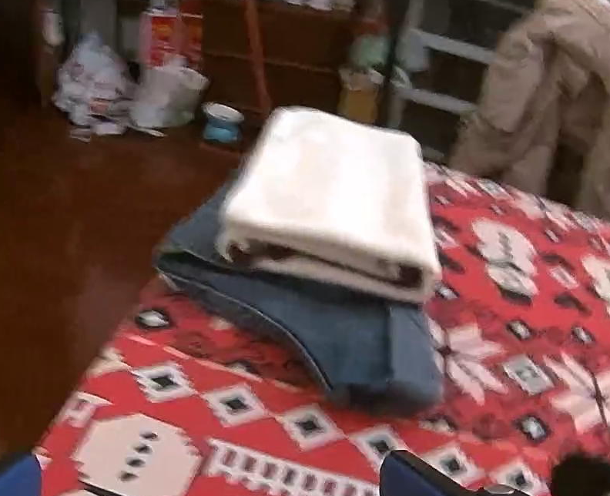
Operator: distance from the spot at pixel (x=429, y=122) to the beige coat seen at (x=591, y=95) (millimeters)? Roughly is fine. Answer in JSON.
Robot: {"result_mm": 908}
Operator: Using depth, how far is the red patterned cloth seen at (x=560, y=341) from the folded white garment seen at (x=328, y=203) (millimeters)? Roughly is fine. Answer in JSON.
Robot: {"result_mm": 221}
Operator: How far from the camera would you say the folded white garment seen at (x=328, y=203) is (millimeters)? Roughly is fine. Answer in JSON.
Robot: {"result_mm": 392}
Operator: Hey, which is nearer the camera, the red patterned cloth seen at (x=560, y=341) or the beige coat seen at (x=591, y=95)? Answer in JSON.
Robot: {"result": "red patterned cloth"}
